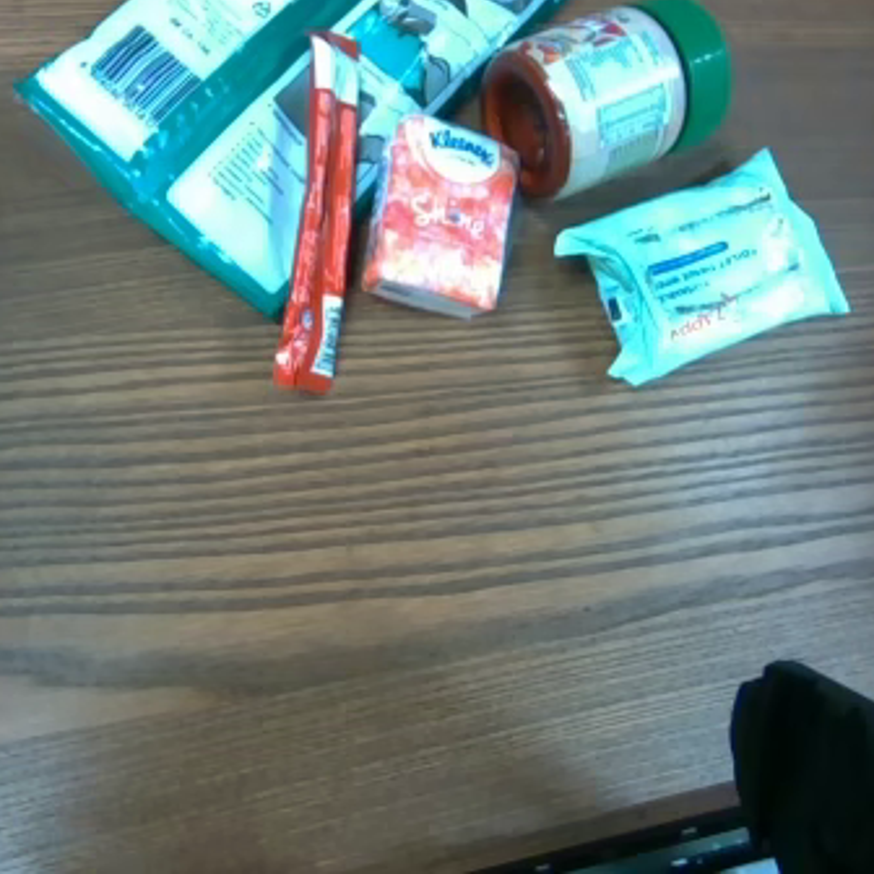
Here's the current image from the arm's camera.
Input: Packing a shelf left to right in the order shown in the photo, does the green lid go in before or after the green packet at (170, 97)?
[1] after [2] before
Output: 1
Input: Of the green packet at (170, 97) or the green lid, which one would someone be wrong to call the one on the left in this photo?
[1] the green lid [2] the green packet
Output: 1
